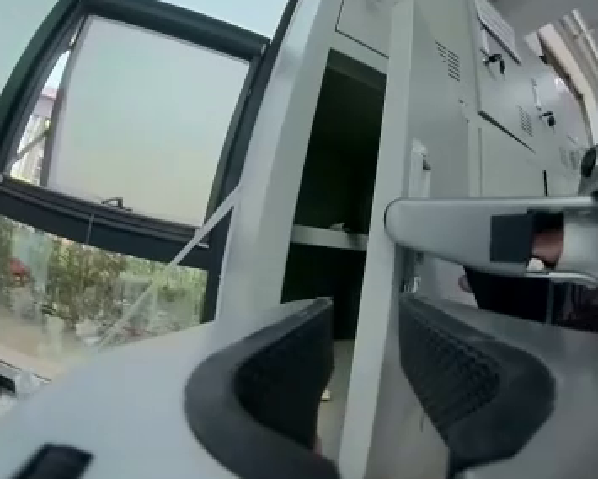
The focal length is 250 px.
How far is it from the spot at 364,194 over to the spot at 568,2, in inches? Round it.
69
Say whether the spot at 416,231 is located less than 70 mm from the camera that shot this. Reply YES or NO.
NO
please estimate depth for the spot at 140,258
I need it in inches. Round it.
33
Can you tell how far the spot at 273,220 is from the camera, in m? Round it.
0.23
